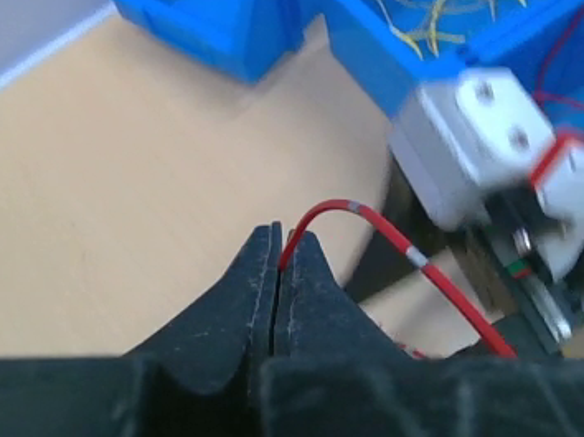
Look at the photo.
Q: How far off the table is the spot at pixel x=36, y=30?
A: About 2.2 centimetres.
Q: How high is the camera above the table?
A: About 43.0 centimetres.
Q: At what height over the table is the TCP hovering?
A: About 29.3 centimetres.
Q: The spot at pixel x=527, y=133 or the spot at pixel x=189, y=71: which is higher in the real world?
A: The spot at pixel x=527, y=133.
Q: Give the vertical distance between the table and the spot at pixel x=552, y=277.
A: About 19.9 centimetres.
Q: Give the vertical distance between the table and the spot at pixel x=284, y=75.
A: About 0.0 centimetres.
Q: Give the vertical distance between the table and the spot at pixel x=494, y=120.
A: About 26.4 centimetres.
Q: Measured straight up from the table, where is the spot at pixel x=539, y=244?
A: About 20.7 centimetres.
